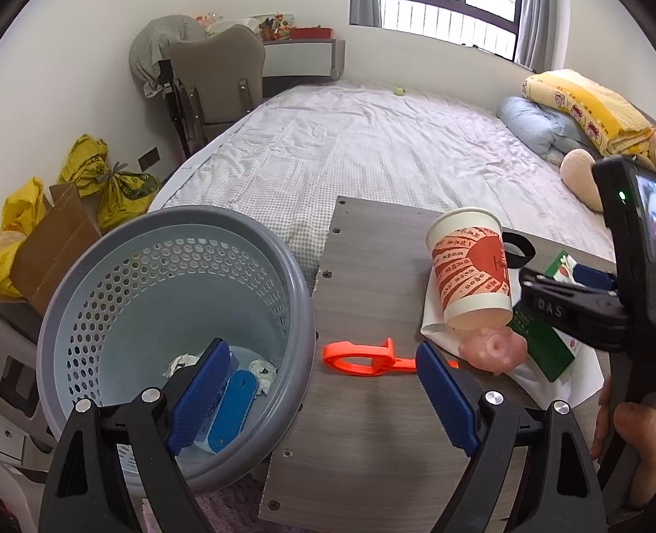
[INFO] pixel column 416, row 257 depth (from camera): 9.5 inches
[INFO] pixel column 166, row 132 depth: 49.3 inches
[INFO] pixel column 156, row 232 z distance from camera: 9.6 inches
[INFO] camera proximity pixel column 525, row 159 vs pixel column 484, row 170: pixel column 484, row 170
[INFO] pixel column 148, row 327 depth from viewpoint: 11.1 inches
